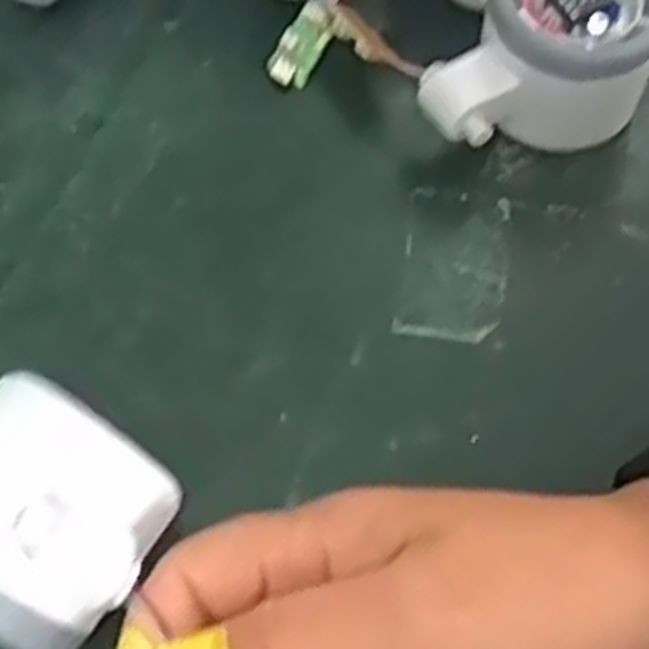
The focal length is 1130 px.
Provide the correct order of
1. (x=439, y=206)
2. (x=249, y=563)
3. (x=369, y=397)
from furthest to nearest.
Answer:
(x=439, y=206)
(x=369, y=397)
(x=249, y=563)

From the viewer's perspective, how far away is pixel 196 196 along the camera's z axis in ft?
1.26

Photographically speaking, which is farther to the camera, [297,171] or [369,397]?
[297,171]

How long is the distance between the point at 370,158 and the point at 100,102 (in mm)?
98

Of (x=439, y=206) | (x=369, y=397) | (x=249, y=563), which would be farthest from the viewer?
(x=439, y=206)

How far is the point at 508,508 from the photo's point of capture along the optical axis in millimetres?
259

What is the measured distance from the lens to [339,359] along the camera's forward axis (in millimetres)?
355

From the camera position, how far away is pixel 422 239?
0.38 meters

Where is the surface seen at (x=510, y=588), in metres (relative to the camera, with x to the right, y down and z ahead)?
(0.039, 0.056, 0.238)

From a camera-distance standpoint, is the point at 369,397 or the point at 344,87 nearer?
the point at 369,397

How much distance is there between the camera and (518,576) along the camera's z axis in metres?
0.24

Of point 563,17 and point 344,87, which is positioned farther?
point 344,87

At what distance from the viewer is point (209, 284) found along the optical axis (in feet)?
1.21

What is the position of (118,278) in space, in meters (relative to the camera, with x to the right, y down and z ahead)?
(-0.067, -0.015, 0.372)

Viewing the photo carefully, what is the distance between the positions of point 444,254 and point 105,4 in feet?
0.52

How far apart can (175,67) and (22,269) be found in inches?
3.67

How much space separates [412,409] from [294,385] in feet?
0.12

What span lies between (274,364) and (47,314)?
75 mm

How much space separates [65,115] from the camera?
0.40m

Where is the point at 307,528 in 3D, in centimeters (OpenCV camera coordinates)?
(-0.4, 4.7, 26.2)

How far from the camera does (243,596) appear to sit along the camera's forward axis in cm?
26.6

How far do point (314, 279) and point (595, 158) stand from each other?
0.358 ft

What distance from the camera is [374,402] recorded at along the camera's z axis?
1.144ft
